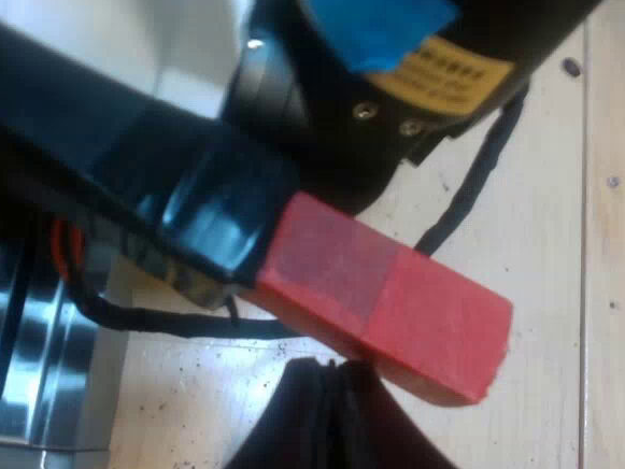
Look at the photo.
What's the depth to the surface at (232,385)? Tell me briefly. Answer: Maybe 29.3 centimeters.
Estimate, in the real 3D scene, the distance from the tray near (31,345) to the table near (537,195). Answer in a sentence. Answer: I'd say 26.6 centimeters.
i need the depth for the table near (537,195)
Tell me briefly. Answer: About 36.1 centimeters from the camera.
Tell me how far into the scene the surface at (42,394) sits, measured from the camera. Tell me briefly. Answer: Roughly 22.1 centimeters.
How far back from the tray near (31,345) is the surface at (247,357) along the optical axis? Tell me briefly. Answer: By about 7.4 centimeters.
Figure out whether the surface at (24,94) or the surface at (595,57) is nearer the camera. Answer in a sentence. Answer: The surface at (24,94) is closer to the camera.
